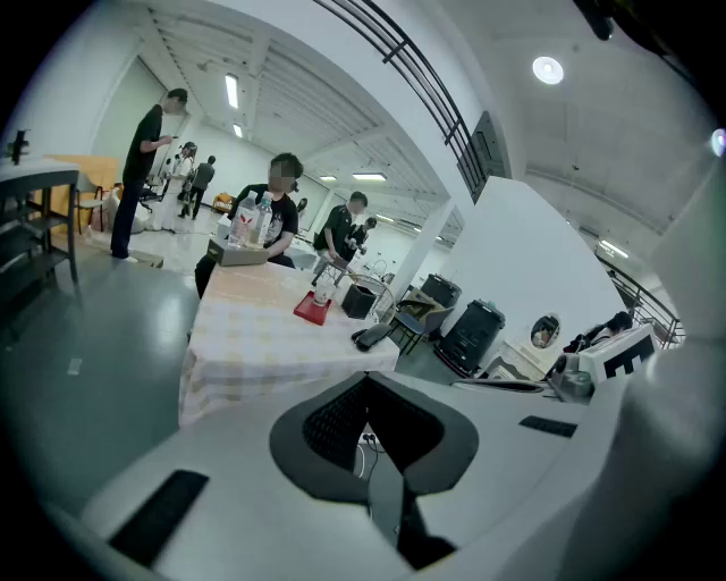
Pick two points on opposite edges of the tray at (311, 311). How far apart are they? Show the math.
True size ≈ 9.6 cm
Opposite edges: (301, 302), (326, 313)
Size in the image = √((326 - 301)² + (313 - 302)²) = 27 px
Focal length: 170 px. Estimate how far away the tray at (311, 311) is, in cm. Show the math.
Depth = focal length × true size / size in the image = 170 × 9.6 / 27 = 60.4 cm
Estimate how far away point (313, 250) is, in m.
2.530
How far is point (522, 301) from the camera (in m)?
2.108
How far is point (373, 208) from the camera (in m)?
5.143
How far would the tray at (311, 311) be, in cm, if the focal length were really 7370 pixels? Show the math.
Depth = focal length × true size / size in the image = 7370 × 9.6 / 27 = 2620.4 cm
